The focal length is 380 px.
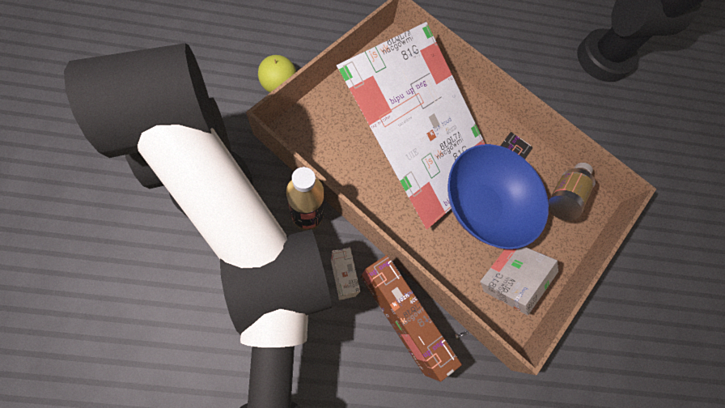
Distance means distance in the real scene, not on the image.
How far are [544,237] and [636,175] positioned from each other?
0.626 ft

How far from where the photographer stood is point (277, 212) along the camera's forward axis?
65.0cm

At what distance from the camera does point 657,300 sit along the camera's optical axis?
67.1cm

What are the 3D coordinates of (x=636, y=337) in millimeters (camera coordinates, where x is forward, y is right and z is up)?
(645, 470, -230)

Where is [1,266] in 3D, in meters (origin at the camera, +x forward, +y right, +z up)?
(0.576, -0.554, -0.096)

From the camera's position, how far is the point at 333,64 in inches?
28.81

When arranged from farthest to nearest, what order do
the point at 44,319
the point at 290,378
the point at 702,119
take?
the point at 702,119, the point at 44,319, the point at 290,378

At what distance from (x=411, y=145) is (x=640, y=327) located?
0.508 meters

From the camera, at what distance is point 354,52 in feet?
2.503

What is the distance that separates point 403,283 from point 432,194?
0.563 feet

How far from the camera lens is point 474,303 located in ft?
2.073

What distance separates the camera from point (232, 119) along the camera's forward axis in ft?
2.293

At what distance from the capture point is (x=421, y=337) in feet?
1.714

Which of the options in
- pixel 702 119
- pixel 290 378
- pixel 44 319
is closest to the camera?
pixel 290 378

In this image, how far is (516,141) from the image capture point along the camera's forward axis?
745 mm

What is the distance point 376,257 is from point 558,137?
421 mm

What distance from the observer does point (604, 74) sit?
804 millimetres

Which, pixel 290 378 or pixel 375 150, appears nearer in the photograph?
pixel 290 378

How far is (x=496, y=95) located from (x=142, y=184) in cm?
64.3

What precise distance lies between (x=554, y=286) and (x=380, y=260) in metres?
0.332

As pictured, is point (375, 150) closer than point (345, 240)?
No

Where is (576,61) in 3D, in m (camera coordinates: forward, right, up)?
(0.835, 0.476, 0.317)
